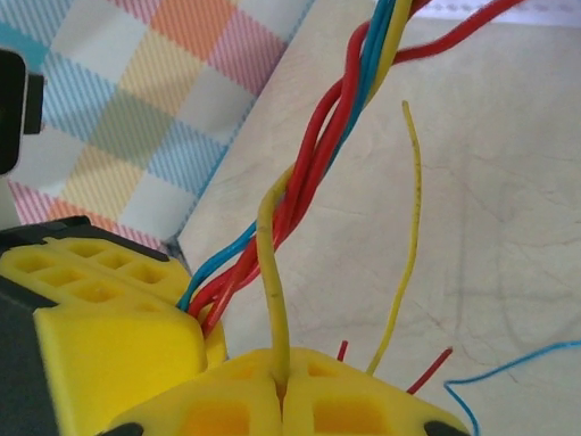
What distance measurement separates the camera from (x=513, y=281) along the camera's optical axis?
0.233 m

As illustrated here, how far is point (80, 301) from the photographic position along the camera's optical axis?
0.108 metres

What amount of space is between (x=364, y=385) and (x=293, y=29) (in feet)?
2.111

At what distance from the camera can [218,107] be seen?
639mm

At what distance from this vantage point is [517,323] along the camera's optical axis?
22.3 cm

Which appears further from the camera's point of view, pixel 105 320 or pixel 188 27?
pixel 188 27

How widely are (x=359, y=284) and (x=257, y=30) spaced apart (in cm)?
44.6

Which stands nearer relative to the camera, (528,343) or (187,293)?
(187,293)

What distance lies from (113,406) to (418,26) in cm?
37.6

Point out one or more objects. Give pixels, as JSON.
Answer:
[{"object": "twist", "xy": [354, 101]}, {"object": "single yellow cable", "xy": [275, 272]}]

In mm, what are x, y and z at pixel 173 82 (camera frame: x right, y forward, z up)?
(-161, 600, 185)

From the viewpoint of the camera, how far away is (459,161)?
291mm

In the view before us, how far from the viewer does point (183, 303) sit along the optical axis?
0.115m

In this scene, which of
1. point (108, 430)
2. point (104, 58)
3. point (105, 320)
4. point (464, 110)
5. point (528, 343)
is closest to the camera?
point (108, 430)

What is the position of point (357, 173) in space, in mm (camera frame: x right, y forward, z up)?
(55, 369, 37)

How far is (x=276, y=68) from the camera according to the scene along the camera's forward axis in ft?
1.952

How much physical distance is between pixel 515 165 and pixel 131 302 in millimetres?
228

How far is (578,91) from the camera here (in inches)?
9.65
